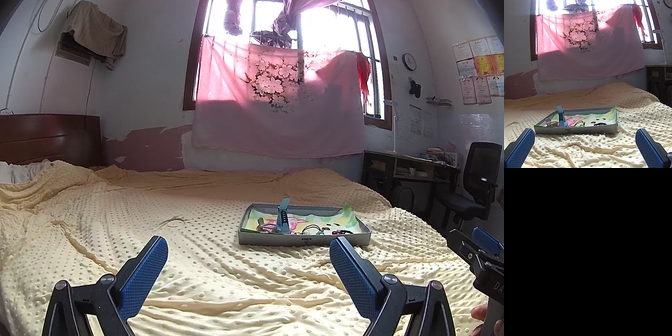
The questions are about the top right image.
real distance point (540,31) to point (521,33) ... 0.3 m.
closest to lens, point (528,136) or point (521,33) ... Point (528,136).
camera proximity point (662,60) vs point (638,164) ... Point (638,164).
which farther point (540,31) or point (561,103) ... Point (540,31).
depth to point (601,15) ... 1.4 m.
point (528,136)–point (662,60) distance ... 1.7 m.
